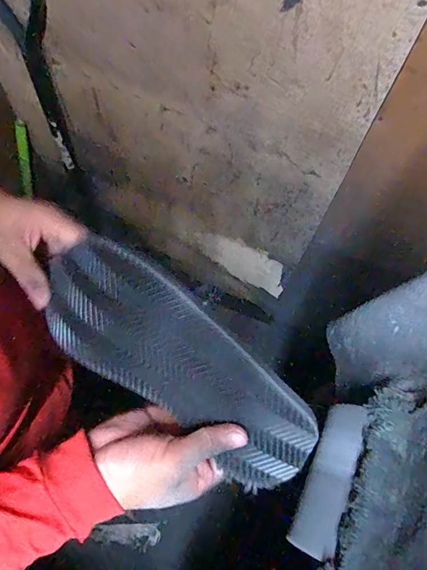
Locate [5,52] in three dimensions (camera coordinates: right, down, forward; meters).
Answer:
(-0.400, -0.447, 0.756)

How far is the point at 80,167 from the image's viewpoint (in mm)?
967

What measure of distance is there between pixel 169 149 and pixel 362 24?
0.450 m

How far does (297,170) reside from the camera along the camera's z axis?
2.402 feet

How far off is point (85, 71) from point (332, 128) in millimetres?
464

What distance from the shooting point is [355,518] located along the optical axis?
234 millimetres

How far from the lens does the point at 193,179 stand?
2.941 ft

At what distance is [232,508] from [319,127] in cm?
90.6

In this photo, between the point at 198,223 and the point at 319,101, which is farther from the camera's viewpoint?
the point at 198,223

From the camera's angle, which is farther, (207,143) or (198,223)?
(198,223)

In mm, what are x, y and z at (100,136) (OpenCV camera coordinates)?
(-253, -333, 879)

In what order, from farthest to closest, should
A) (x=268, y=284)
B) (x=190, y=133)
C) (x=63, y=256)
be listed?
1. (x=268, y=284)
2. (x=190, y=133)
3. (x=63, y=256)

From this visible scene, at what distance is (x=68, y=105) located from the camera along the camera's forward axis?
822 mm

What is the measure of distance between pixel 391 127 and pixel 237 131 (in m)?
0.258

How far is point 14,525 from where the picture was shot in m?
0.263

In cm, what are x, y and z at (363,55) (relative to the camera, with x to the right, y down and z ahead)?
(20.2, -30.8, 52.8)

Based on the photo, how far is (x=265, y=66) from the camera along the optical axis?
58.7 cm

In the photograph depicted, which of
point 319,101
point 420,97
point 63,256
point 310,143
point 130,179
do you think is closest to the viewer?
point 63,256

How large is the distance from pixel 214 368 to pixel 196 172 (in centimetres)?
64.3

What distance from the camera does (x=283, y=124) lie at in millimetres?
661

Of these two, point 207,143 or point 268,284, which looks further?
point 268,284

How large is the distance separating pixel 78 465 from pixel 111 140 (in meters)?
0.761

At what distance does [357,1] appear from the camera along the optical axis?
0.478 m
